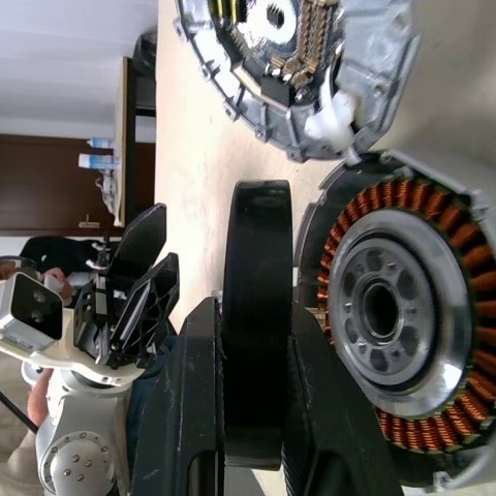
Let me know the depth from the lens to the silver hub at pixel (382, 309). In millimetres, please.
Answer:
121 millimetres.
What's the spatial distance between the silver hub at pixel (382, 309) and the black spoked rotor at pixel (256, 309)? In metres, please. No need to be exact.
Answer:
0.06 metres.
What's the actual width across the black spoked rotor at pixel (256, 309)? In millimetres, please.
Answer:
12 millimetres.
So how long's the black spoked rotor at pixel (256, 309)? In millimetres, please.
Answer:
59 millimetres.
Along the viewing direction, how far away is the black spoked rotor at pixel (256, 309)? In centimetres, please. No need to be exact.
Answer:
8 centimetres.
